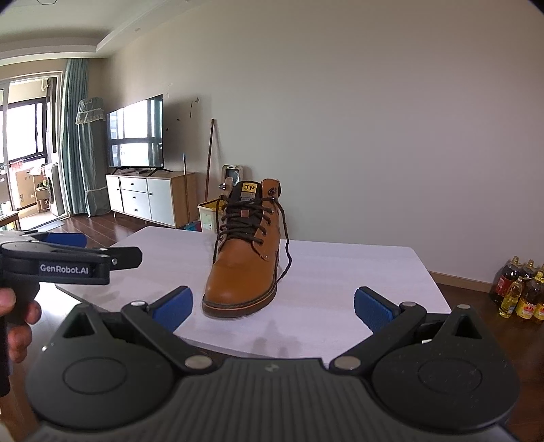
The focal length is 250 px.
depth of the point at (x=314, y=36)
Reply in plain English.
4.5 ft, roughly.

I'd like the distance from the camera to the point at (x=405, y=297). Reply in plain English.
Around 1.3 ft.

From this vantage point, how far off is the point at (x=314, y=179)? Reply in plain English.
About 5.8 ft.

distance from camera to the point at (x=326, y=106)? Reply in plain English.
That's 5.0 ft.

Who is nearer to the camera, the point at (x=408, y=83) or the point at (x=170, y=85)? Reply in plain English.
Going with the point at (x=408, y=83).

Looking at this photo, what's the depth of the point at (x=115, y=231)? Reply in plain English.
It's 7.8 ft away.

How far are the point at (x=314, y=179) and the point at (x=170, y=85) from each other? Reply in plain English.
The distance is about 5.7 ft.

